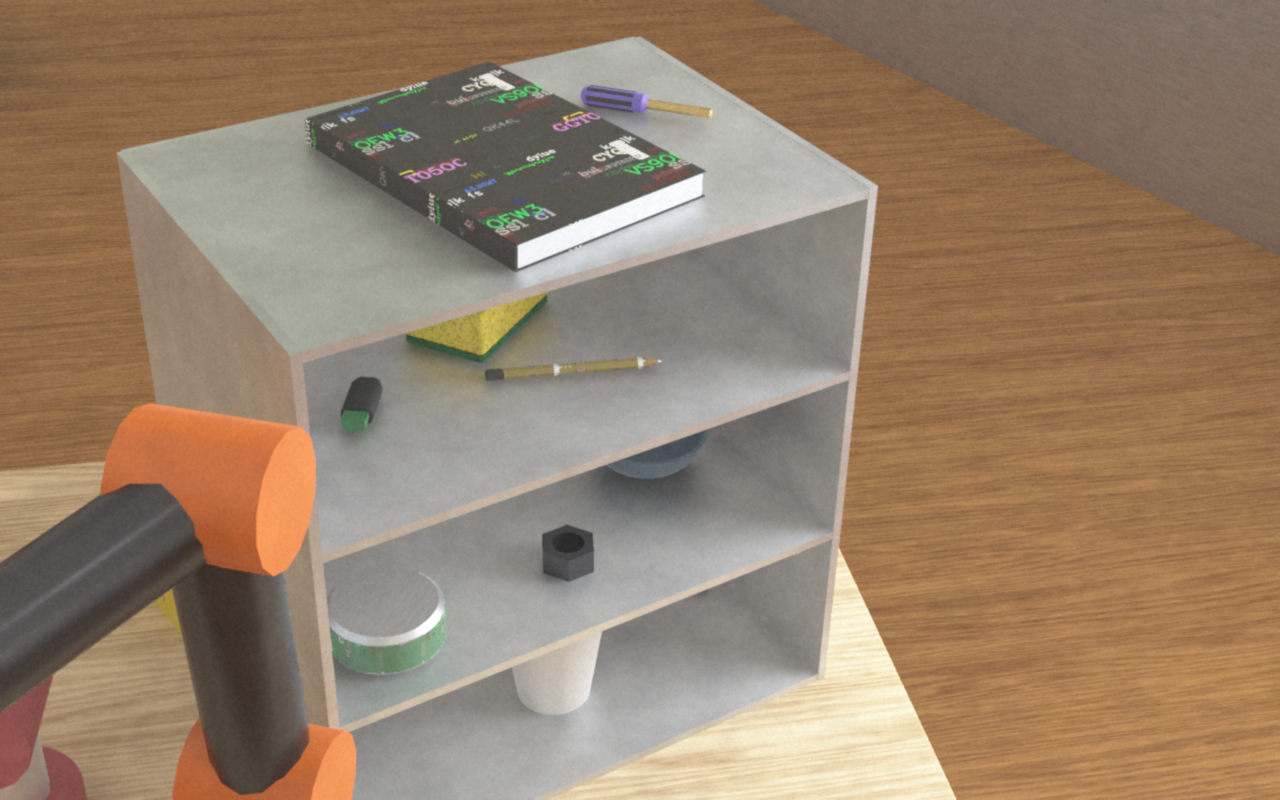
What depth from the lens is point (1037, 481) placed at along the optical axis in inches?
115.94

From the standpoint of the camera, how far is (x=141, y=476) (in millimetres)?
951

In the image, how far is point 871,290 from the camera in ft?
11.368

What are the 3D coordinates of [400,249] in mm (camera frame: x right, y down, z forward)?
(-153, -96, 1122)

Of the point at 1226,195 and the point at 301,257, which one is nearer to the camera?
the point at 301,257

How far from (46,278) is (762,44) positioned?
1941 millimetres

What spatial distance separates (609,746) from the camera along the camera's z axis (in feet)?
4.537

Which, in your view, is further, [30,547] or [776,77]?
[776,77]

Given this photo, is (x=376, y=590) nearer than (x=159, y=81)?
Yes

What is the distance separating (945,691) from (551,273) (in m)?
1.579

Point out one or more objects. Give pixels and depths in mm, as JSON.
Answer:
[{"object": "pencil", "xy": [569, 368], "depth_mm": 1275}, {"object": "plug", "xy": [361, 403], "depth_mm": 1217}]

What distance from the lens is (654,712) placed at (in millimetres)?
1416

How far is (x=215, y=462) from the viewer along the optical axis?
3.108 ft

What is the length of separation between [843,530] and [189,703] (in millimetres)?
1562

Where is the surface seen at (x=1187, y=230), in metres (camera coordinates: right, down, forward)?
(1.156, -0.358, 3.704)

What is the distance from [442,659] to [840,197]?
16.81 inches

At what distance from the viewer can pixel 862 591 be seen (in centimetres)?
269.7

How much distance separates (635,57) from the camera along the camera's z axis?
4.560 feet
